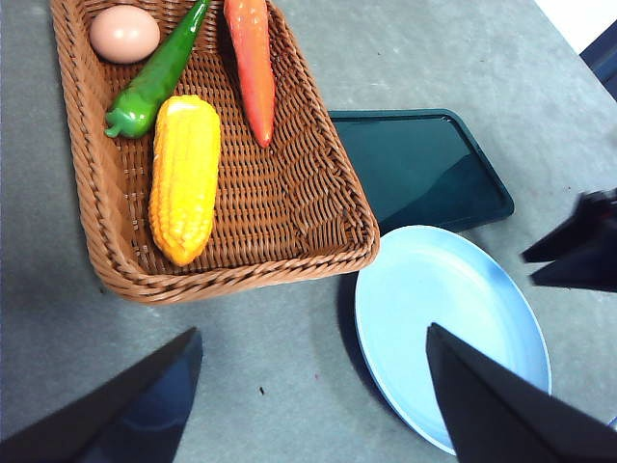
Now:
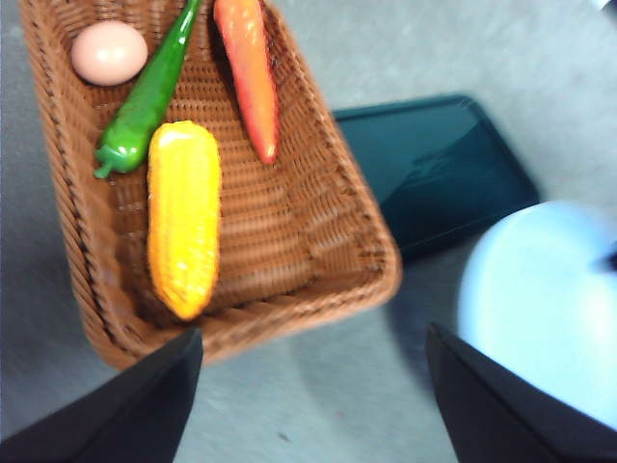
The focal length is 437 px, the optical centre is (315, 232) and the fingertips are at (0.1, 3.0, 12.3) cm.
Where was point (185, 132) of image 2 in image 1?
[192, 104]
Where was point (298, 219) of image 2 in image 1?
[290, 198]
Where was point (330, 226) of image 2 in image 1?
[320, 204]
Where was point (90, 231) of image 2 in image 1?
[101, 174]
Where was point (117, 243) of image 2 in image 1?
[120, 198]
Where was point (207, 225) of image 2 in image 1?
[207, 184]
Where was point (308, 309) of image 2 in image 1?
[298, 266]
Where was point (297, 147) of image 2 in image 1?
[293, 133]
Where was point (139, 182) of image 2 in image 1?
[144, 150]
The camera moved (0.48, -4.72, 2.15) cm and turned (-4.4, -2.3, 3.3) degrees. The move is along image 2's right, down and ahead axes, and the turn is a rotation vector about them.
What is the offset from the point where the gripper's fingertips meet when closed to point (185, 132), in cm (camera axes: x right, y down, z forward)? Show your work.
In image 1: (192, 104)
Lens distortion: small
With the camera's turn undone = (192, 104) rotated by (4.4, 2.3, -3.3) degrees = (200, 75)
Parallax in y = 75 - 132 = -57 px
Pixels from centre = 75 - 232 = -157 px
Depth = (focal length × move down - pixels from centre × move ahead) / parallax = (437 × (-4.72) - (-157) × 2.15) / (-57) = (-2062.64 - (-337.55)) / (-57) = -1725.09 / (-57) = 30.3 cm
Right of the camera = (x - centre x) × depth / focal length = (185 - 315) × 30.3 / 437 = -9.0 cm
Down from the camera = (y - centre y) × depth / focal length = (132 - 232) × 30.3 / 437 = -6.9 cm
Offset = (right, down, depth) - fingertips = (-9.0, -6.9, 30.3) - (0.1, 3.0, 12.3) = (-9.1, -9.9, 18.0) cm
Between the fingers? no
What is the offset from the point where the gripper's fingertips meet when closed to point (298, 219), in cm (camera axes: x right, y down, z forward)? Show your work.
In image 1: (290, 198)
Lens distortion: small
With the camera's turn undone = (290, 198) rotated by (4.4, 2.3, -3.3) degrees = (305, 165)
Parallax in y = 165 - 219 = -54 px
Pixels from centre = 165 - 232 = -67 px
Depth = (focal length × move down - pixels from centre × move ahead) / parallax = (437 × (-4.72) - (-67) × 2.15) / (-54) = (-2062.64 - (-144.05)) / (-54) = -1918.59 / (-54) = 35.5 cm
Right of the camera = (x - centre x) × depth / focal length = (298 - 315) × 35.5 / 437 = -1.4 cm
Down from the camera = (y - centre y) × depth / focal length = (219 - 232) × 35.5 / 437 = -1.1 cm
Offset = (right, down, depth) - fingertips = (-1.4, -1.1, 35.5) - (0.1, 3.0, 12.3) = (-1.5, -4.1, 23.2) cm
Between the fingers? no
